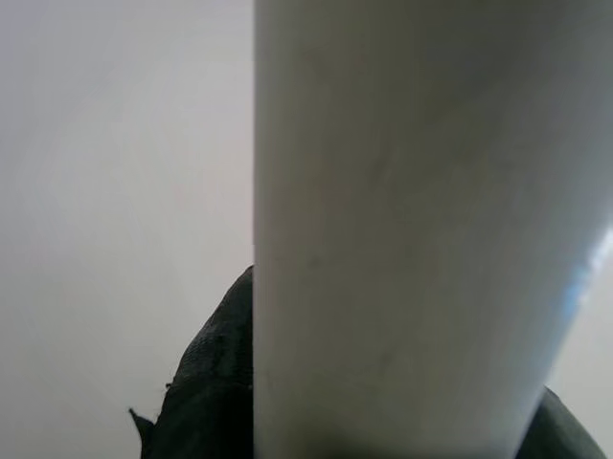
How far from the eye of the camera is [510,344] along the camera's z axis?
0.251ft

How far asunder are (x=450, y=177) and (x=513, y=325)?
41mm

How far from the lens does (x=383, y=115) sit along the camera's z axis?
53 mm

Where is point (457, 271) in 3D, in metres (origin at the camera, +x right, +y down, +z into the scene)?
(0.021, 0.006, 0.056)

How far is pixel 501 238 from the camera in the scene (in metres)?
0.058

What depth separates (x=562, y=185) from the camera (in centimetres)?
7.1

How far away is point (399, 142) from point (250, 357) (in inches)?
1.62

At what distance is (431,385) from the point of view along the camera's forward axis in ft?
0.189

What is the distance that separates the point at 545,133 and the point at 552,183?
0.050 feet

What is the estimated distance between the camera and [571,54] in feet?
0.170

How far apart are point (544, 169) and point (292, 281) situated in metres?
0.041

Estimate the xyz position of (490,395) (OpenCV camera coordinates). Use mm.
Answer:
(29, 26, 61)

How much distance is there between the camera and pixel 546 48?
5.1 centimetres

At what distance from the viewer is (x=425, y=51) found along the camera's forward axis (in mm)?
50

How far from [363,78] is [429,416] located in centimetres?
4.9

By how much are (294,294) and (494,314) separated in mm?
32

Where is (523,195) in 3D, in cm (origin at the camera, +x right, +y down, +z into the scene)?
(3.2, -0.5, 5.7)

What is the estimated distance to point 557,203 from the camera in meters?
0.077
